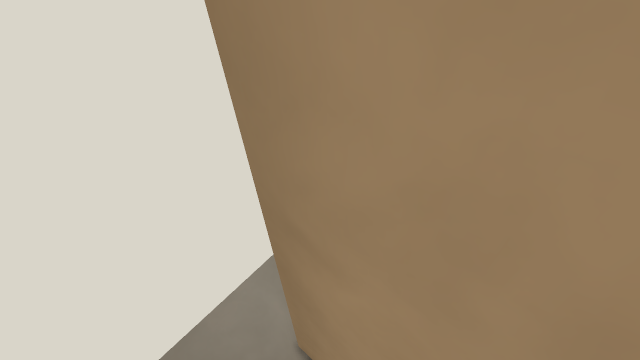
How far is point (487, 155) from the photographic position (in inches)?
11.20

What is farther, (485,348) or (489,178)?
(485,348)

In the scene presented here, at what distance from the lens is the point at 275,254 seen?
0.919m

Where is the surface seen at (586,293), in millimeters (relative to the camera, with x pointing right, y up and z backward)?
(263, -112, -296)

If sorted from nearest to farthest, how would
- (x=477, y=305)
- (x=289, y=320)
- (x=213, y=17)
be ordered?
(x=477, y=305), (x=213, y=17), (x=289, y=320)

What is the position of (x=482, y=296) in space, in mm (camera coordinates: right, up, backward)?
(216, -155, -399)

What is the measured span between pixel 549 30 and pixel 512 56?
26 millimetres

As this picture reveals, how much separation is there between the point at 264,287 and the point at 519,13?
71.00 inches

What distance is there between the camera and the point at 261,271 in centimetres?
185.5

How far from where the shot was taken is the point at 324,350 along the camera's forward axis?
1.204m

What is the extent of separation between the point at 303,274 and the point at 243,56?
60.3 centimetres

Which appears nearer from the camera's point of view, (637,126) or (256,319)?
(637,126)

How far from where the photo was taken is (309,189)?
55.1 cm

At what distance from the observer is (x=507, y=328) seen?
0.402 meters

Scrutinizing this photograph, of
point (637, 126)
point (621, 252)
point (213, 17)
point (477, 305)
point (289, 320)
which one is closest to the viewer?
point (637, 126)

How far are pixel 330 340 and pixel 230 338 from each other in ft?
2.575

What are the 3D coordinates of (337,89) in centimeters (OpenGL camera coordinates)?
(2.1, 11.0, -36.6)

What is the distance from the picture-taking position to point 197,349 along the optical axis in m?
1.553

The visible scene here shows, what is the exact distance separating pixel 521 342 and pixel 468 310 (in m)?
0.069

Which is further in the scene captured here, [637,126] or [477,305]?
[477,305]

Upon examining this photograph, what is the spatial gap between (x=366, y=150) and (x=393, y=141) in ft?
0.155

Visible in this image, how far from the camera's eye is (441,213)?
36.5 cm

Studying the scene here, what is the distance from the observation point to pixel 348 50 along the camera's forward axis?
323 millimetres
